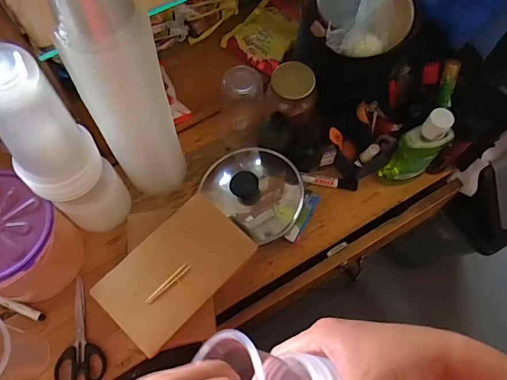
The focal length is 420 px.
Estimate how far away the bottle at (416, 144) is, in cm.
61.3
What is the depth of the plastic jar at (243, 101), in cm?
66.8
